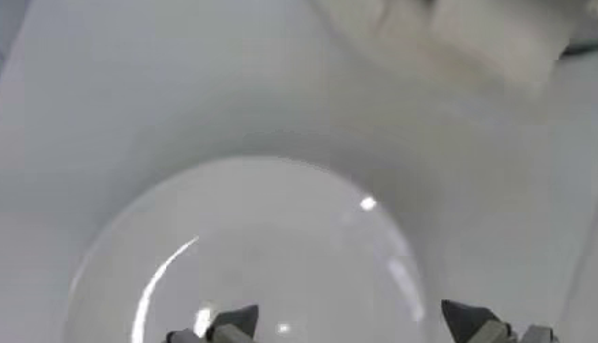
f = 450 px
I'd like to know the distance between the spot at (187, 134) and the plate at pixel (248, 251). Roughly is fine. Answer: ~11cm
the spot at (38, 82) further than 59cm from cam Answer: Nope
Estimate how far the spot at (138, 198) lies from the spot at (368, 174) in the physical scene. Roughly is fine. Answer: ~20cm
How far away does the plate at pixel (248, 251) sit from the point where this was shot? Roughly is fine. Answer: ~39cm
Give the depth of the spot at (312, 4) relative to the camera. Roughly is fine. Answer: ~42cm
